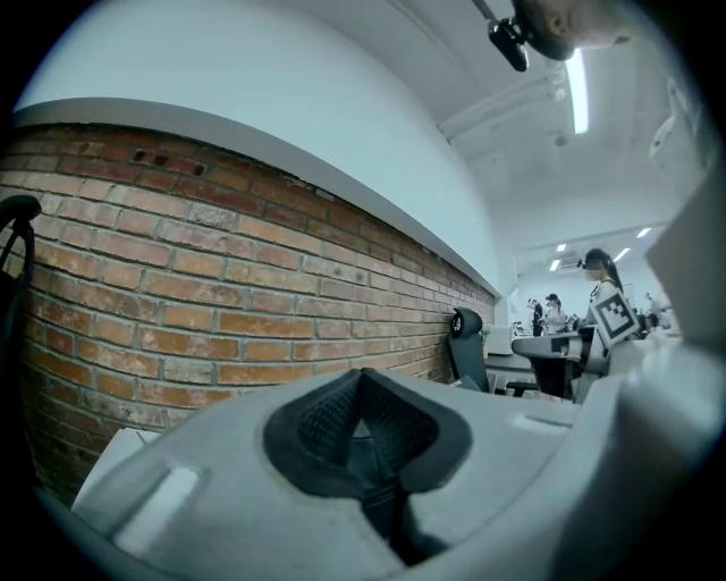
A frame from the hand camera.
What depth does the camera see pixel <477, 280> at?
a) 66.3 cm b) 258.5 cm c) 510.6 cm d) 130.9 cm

d

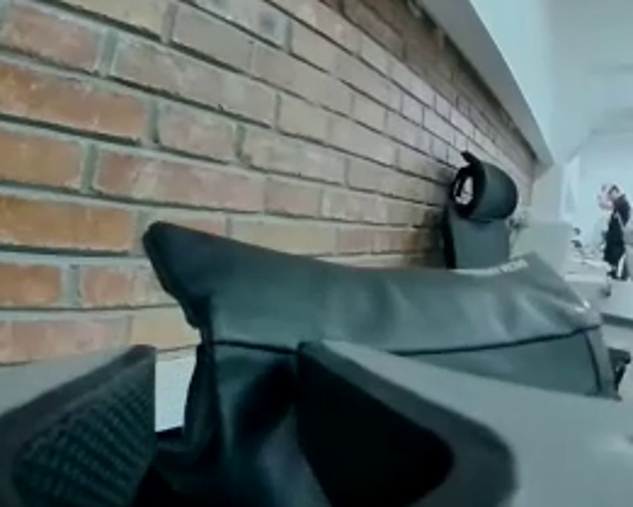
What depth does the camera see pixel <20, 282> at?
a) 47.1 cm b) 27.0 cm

b

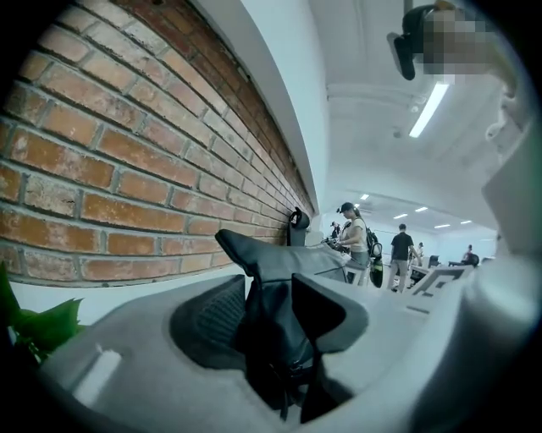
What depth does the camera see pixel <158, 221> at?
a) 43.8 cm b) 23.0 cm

b

